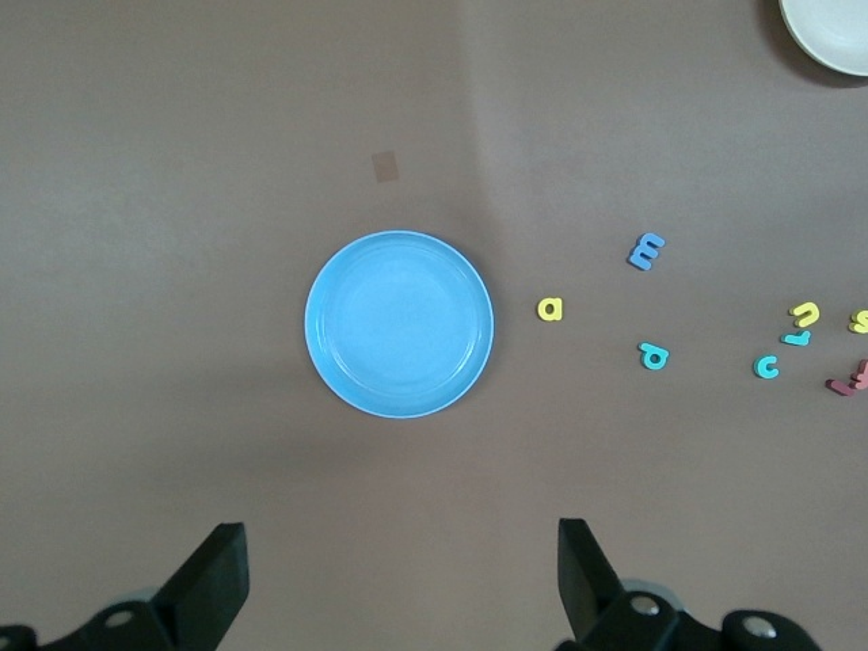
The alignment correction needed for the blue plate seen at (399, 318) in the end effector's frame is 3.2 cm left and 4.1 cm up.
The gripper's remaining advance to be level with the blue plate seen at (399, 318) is 40.9 cm.
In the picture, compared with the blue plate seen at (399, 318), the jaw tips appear lower.
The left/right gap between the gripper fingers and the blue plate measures 3.2 cm left.
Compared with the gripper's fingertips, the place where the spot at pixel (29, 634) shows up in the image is lower.
